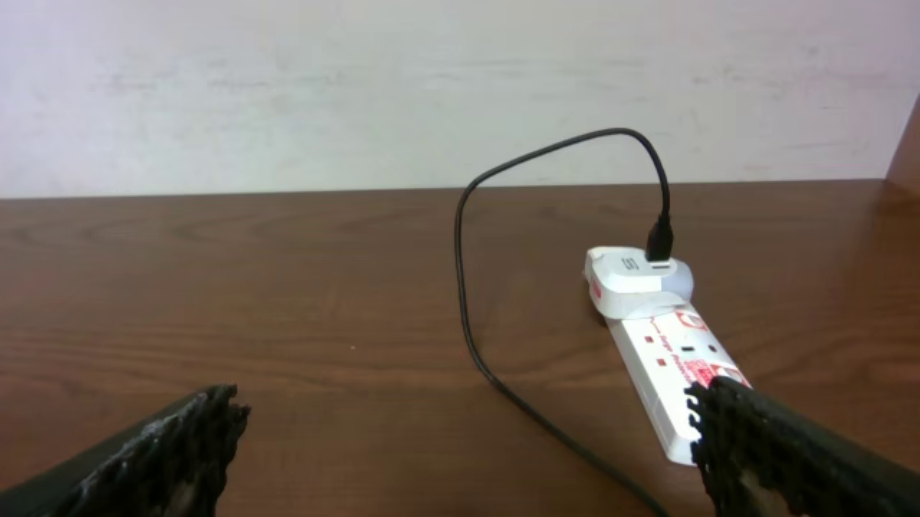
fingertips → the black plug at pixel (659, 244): 11.4 in
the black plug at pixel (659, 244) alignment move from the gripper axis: right 5.8 in / down 2.4 in
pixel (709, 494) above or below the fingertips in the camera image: below
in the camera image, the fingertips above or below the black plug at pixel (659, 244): below
